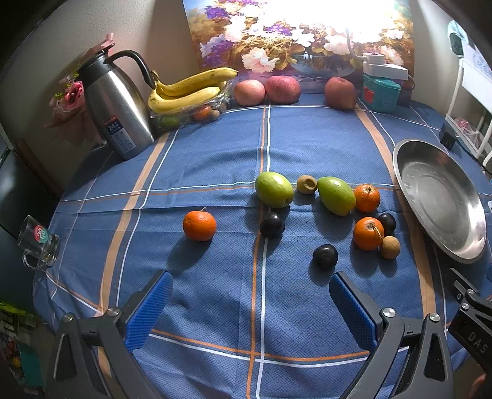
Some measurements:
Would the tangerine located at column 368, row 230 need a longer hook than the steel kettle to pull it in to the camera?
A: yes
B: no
B
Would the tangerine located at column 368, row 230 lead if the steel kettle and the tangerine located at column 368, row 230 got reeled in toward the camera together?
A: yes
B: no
A
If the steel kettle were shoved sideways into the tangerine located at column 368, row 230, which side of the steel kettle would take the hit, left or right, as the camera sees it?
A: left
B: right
B
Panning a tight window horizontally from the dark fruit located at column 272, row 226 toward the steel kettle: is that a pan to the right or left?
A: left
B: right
A
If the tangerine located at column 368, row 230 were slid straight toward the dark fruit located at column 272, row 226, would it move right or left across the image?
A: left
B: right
A
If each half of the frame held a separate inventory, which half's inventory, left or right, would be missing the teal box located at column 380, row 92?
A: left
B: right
A
